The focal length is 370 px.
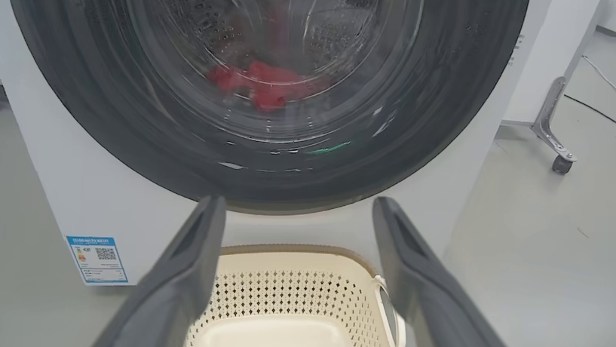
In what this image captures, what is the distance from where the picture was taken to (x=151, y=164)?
0.426m

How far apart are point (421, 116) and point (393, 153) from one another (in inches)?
2.07

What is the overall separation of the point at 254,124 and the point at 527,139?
107.1 centimetres

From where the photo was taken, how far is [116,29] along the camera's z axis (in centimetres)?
36.8

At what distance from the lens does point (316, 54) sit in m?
0.453

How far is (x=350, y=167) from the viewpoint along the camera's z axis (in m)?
0.448

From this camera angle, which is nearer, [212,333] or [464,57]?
[464,57]

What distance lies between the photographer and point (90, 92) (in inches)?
14.69

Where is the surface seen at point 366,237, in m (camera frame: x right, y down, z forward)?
(0.090, 0.097, 0.563)

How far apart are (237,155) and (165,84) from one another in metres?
0.115

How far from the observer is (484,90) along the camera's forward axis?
39.6 cm

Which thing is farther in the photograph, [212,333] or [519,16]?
[212,333]

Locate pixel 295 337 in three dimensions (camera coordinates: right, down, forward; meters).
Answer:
(-0.018, 0.245, 0.548)

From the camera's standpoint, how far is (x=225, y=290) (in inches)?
21.33

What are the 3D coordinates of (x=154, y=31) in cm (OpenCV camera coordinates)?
(-16.8, -15.6, 39.8)

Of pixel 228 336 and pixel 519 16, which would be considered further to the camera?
pixel 228 336

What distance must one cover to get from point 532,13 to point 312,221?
36.8cm

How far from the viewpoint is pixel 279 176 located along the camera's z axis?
45.0 cm

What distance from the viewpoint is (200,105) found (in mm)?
435

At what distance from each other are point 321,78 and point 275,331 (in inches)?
14.74

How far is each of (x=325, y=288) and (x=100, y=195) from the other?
337 mm
